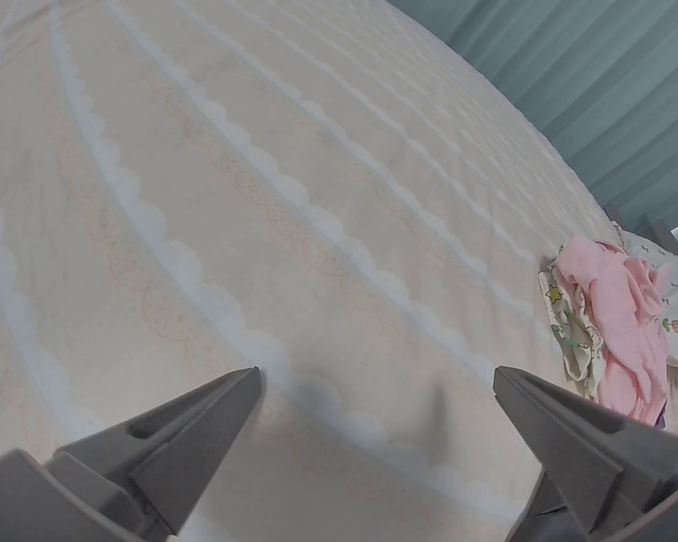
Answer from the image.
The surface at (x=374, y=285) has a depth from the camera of 15 cm.
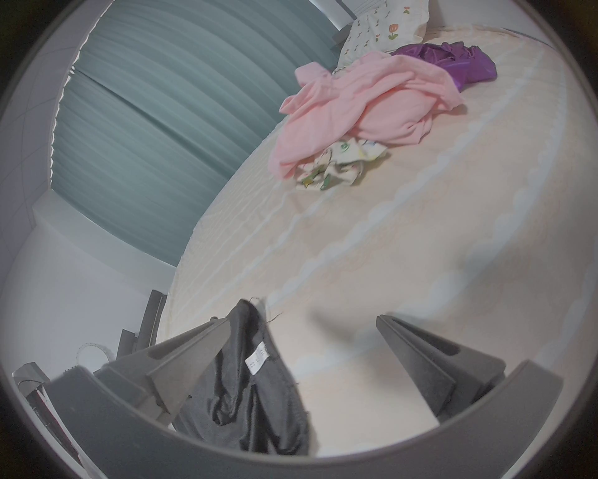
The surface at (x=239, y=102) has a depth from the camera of 101 cm.
